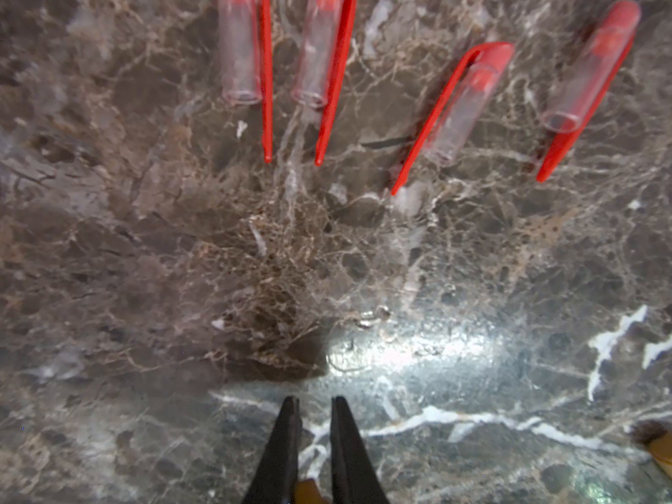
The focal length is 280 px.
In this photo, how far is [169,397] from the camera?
0.100m

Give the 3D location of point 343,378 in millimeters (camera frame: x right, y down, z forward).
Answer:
(2, 46, 111)

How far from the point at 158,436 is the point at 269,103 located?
0.118 m

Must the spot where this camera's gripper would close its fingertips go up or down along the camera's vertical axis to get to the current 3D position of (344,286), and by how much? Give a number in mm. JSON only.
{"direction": "up", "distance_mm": 39}

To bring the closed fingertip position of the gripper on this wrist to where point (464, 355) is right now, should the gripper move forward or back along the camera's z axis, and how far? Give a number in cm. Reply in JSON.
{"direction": "forward", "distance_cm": 2.5}

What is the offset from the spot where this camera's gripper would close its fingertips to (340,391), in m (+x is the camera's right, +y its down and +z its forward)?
(0.010, 0.001, 0.018)

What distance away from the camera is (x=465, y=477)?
0.133 meters

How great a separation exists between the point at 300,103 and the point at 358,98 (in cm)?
1.8

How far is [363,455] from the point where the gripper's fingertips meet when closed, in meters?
0.030

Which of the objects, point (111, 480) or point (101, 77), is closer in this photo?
point (101, 77)

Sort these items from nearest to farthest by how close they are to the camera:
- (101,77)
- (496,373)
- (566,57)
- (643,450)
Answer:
(101,77) → (566,57) → (496,373) → (643,450)

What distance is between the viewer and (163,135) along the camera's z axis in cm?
8.2

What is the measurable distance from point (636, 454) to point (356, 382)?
0.147m

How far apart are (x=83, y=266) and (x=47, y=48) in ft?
0.193

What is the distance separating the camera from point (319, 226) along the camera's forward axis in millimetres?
96

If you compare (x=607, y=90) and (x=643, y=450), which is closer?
(x=607, y=90)

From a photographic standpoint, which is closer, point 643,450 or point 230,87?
point 230,87

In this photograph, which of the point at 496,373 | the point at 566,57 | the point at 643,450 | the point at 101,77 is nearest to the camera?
the point at 101,77

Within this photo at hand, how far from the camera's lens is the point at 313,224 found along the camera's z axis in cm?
9.6

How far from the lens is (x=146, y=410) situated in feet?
0.325

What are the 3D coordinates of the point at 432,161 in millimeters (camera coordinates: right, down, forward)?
(32, -29, 99)

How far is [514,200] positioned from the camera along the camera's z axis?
0.353 feet

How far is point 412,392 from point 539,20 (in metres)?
0.128

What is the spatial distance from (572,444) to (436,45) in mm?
170

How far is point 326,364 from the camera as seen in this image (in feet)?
0.355

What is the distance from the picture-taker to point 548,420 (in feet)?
0.439

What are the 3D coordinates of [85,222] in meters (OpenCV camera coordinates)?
(-0.079, -0.009, 0.082)
